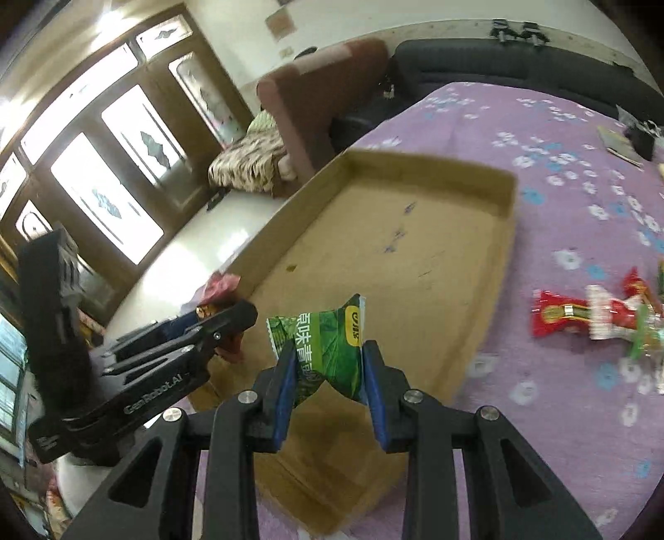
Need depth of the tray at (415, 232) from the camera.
21.4cm
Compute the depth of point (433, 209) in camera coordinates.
22.2cm
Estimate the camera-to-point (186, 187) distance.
243.0cm
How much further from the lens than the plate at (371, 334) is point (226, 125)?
Can't see any plate
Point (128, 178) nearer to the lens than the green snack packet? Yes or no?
No
